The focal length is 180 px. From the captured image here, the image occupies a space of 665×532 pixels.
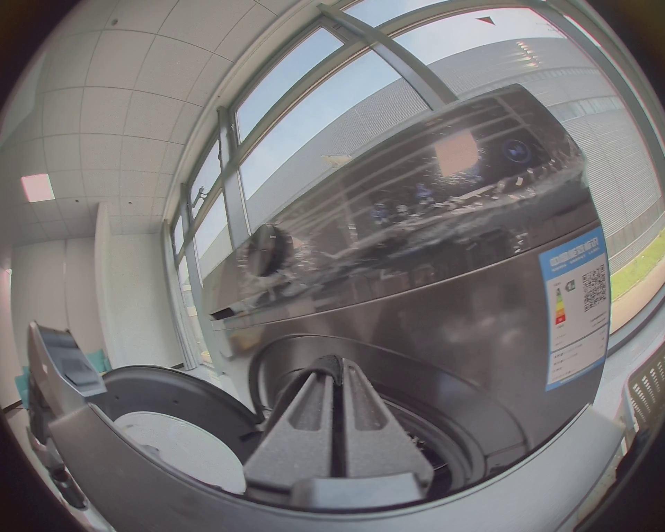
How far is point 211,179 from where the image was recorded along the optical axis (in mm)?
1715

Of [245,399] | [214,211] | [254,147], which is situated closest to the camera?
[245,399]

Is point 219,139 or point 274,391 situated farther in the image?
point 219,139

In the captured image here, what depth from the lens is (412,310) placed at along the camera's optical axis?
0.12 m

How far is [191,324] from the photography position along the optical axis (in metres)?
2.66

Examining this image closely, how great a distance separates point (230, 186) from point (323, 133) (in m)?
0.91

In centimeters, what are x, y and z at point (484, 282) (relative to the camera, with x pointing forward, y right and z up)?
(9.5, 9.7, -1.1)

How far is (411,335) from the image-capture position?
0.12 m

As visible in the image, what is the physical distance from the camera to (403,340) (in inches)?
5.04

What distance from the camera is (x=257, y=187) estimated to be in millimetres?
1280

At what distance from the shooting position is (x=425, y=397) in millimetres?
128

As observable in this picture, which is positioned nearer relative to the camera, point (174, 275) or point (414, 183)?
point (414, 183)

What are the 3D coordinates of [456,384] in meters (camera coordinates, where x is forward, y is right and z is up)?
(0.109, 0.097, -0.094)

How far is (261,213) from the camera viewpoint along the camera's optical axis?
1265 mm

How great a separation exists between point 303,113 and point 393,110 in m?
0.66

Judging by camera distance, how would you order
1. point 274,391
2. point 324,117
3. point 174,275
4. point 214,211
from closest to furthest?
point 274,391
point 324,117
point 214,211
point 174,275

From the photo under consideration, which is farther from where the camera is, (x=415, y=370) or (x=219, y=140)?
(x=219, y=140)

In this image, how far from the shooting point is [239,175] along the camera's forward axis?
1.41 meters

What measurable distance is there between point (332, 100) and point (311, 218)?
1.20 metres

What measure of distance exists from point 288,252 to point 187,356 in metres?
3.85

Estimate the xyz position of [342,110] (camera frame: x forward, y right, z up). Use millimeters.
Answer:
(838, 48, 894)

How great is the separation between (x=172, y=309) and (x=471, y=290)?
4011 millimetres

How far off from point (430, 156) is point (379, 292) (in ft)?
0.35
